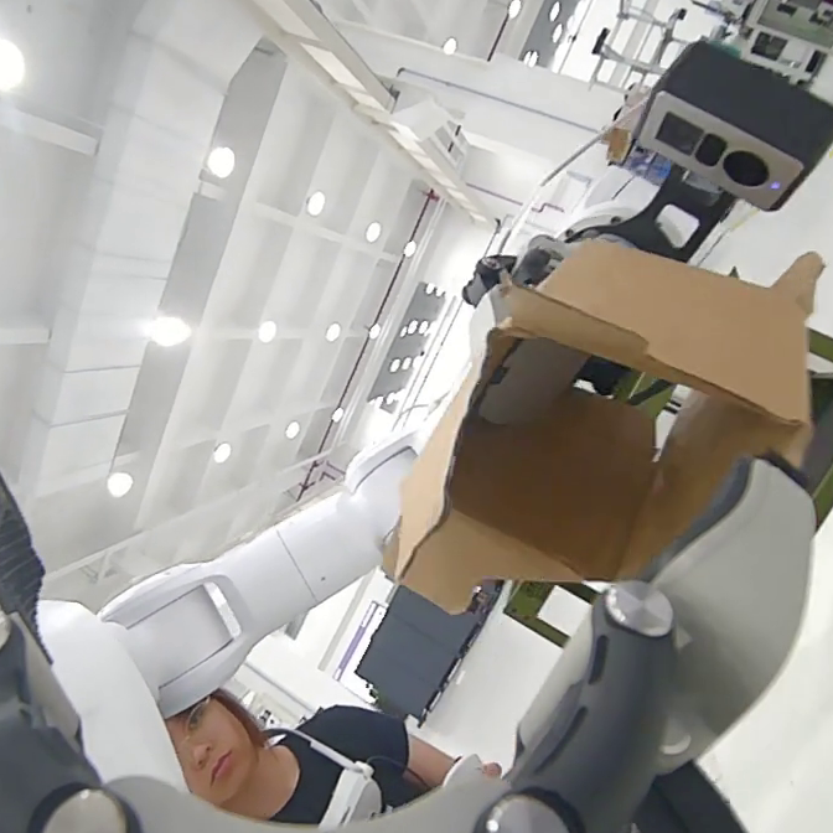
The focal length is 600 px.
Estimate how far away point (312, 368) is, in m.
6.479
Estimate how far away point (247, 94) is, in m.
4.735
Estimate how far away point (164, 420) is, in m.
5.184
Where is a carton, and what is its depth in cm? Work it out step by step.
Position in the image: (548, 481)
Edges: (594, 580), (613, 244)
Size in the image = √((613 − 594)² + (580 − 244)²) = 337 px
True size ≈ 11.9 cm
Distance = focal length × true size / size in the image = 600 × 11.9 / 337 = 21.2 cm
